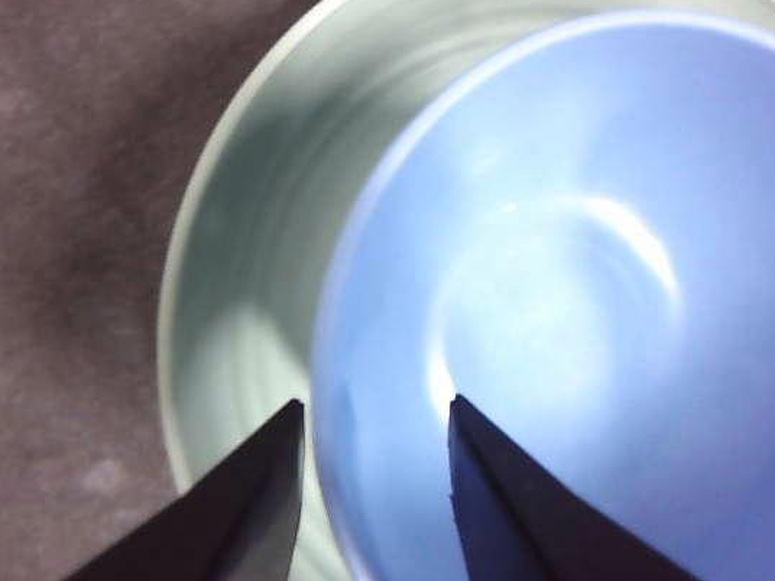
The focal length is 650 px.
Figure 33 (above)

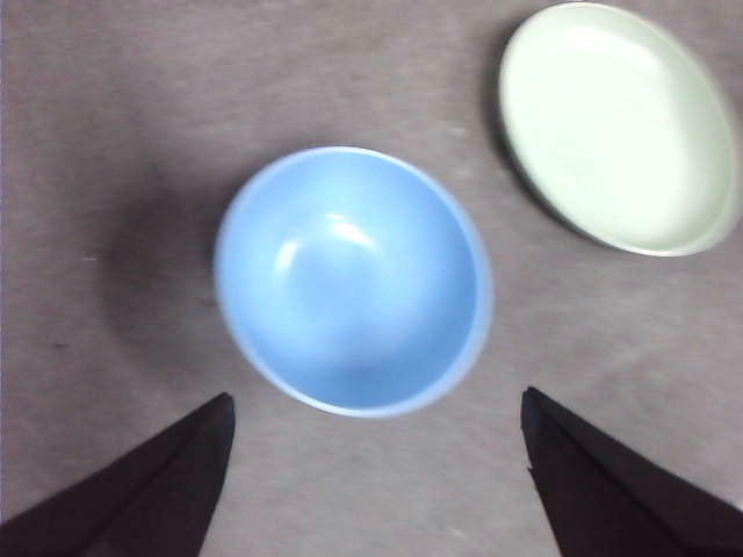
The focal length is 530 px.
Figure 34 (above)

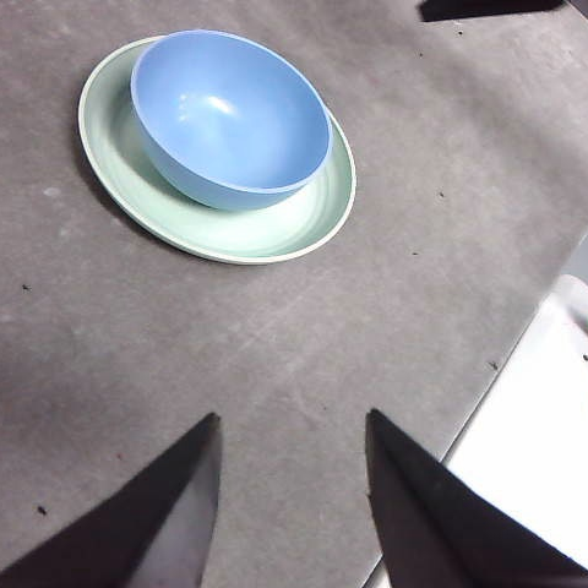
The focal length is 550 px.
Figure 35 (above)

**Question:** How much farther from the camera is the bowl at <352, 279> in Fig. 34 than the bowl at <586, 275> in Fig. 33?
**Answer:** 5 inches

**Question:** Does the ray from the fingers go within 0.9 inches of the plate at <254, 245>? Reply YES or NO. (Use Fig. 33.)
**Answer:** NO

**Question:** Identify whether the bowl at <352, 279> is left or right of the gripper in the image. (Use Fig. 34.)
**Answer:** Left

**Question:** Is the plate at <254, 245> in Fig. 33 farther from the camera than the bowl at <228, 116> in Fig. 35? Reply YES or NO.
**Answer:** NO

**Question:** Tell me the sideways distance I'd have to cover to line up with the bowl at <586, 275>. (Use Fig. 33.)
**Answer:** Right: 2 inches

